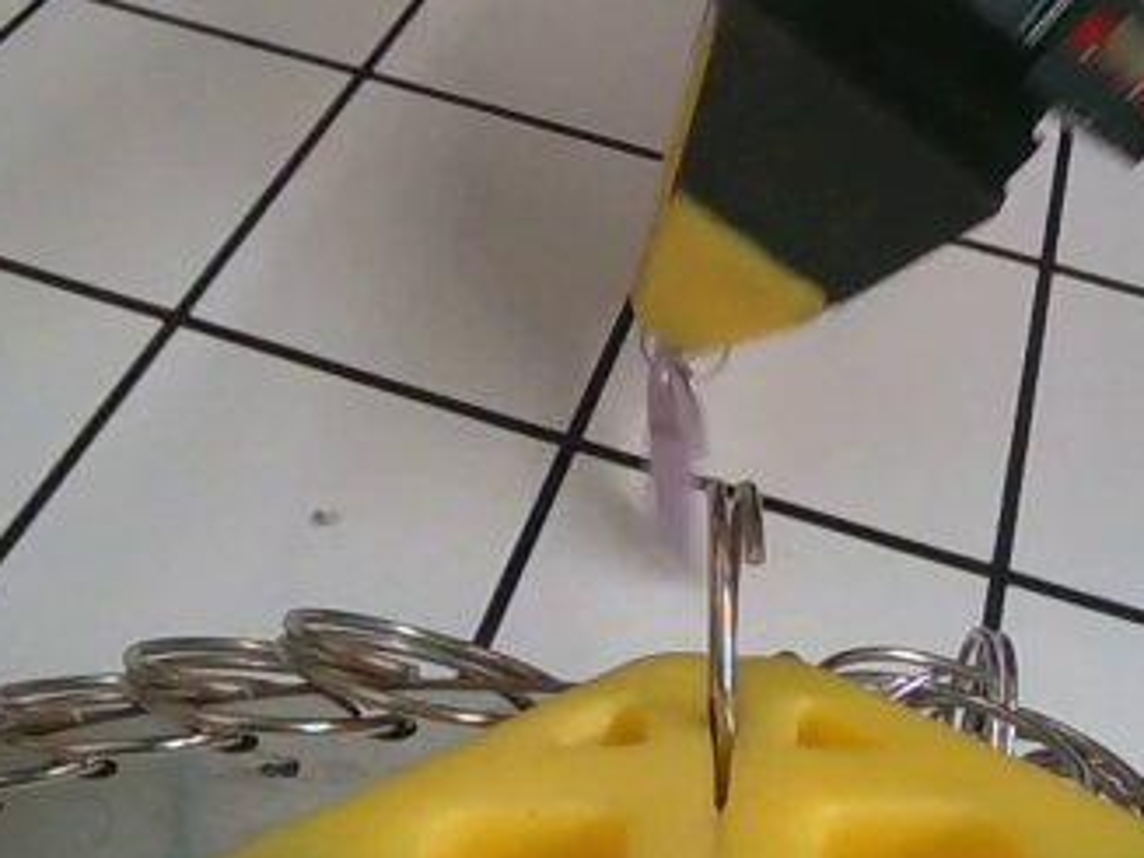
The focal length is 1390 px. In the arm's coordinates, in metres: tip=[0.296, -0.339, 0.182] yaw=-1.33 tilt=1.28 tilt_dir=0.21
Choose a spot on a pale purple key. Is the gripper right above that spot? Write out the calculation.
Pale purple key: pixel (687, 418)
Where the gripper would land: below the picture
Error right in the picture ~ 0.008 m
Error up in the picture ~ 0.147 m
Picture right, in the arm's axes = (cos(yaw), sin(yaw)) = (cos(-1.33), sin(-1.33)) = (0.238, -0.971)
Picture up, in the arm's axes = (-sin(yaw), cos(yaw)) = (0.971, 0.238)
Move = error right * picture right + error up * picture up = 0.008 * (0.238, -0.971) + 0.147 * (0.971, 0.238) = (0.145, 0.027) m
Target = tip + move = (0.296, -0.339) + (0.145, 0.027) = (0.441, -0.312) m
Length of the move = sqrt(0.145**2 + 0.027**2) = 0.147 m
Lined up (within 0.02 m)? 0.147 >= 0.02, so no
